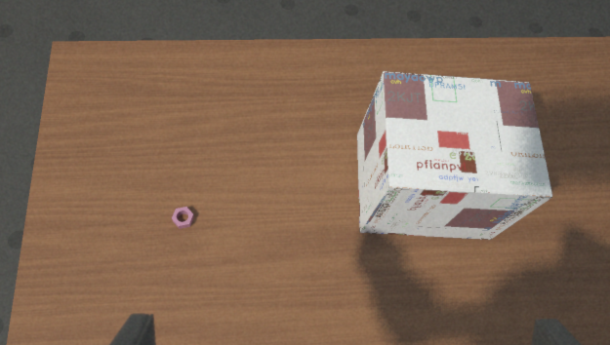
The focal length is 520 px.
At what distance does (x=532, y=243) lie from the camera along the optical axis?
0.290m

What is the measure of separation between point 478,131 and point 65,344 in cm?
21.5

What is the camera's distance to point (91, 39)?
1.035ft

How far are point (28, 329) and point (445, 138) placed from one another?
0.212 meters

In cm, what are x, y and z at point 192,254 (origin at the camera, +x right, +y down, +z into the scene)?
(-5.7, 4.2, 26.9)

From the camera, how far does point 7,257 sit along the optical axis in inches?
10.21

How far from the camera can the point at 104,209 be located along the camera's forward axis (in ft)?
0.898

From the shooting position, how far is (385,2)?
351 mm

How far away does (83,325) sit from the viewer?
0.250 meters

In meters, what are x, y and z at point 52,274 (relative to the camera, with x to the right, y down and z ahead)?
(-0.124, 0.050, 0.258)

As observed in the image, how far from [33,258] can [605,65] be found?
0.363 metres

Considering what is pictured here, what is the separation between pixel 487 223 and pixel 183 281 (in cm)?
15.5

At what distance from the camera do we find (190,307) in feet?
0.848

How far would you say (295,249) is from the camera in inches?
10.84
